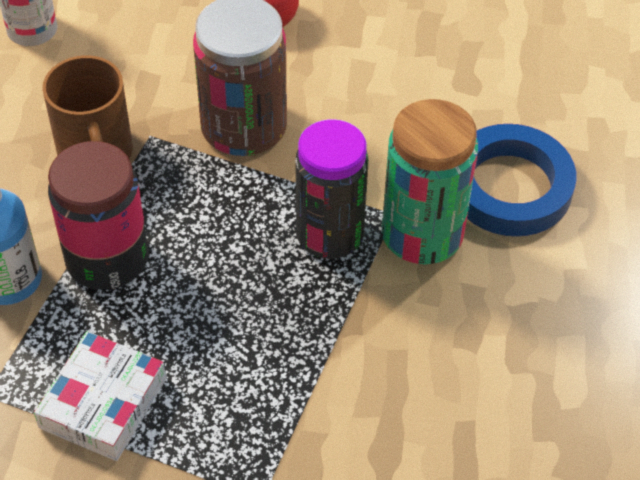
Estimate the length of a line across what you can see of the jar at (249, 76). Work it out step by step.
Physical size ≈ 8.1 cm
Opposite edges: (196, 78), (286, 76)
Size in the image = √((286 - 196)² + (78 - 76)²) = 90 px
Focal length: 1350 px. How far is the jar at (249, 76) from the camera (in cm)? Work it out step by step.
Depth = focal length · physical size / size in the image = 1350 · 8.1 / 90 = 121.5 cm
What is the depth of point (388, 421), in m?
1.113
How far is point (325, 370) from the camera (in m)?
1.141
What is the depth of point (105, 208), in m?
1.096
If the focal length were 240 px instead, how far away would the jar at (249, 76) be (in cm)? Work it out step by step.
Depth = focal length · physical size / size in the image = 240 · 8.1 / 90 = 21.6 cm
